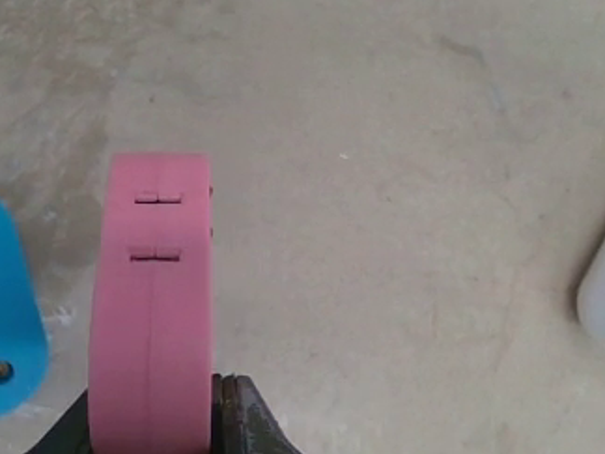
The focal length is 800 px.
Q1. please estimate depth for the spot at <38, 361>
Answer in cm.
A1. Roughly 18.4 cm from the viewpoint.

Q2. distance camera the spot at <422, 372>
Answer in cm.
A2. About 25.1 cm from the camera.

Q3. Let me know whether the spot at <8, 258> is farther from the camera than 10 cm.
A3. yep

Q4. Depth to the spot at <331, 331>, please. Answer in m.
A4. The depth is 0.235 m.

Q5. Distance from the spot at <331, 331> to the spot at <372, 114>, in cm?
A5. That's roughly 6.3 cm.

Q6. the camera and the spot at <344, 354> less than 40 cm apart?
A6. yep

